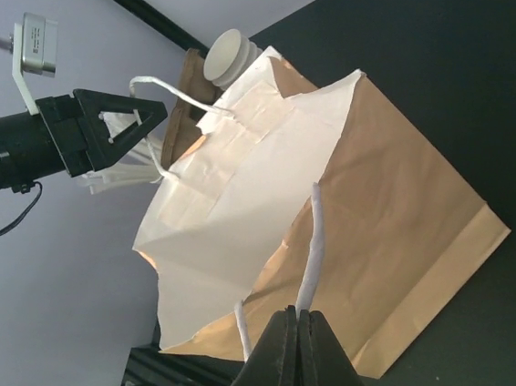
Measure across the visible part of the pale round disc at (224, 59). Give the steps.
Real size: about 8.7 cm
Edges: (207, 79), (246, 37)
Size in the image = sqrt((246 - 207)^2 + (79 - 37)^2) = 57 px
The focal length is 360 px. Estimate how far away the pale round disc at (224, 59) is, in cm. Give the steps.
Depth = focal length * real size / size in the image = 360 * 8.7 / 57 = 54.9 cm
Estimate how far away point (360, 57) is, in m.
0.571
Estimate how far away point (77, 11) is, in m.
0.718
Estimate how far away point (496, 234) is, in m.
0.343
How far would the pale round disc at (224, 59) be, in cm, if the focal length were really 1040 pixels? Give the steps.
Depth = focal length * real size / size in the image = 1040 * 8.7 / 57 = 158.7 cm
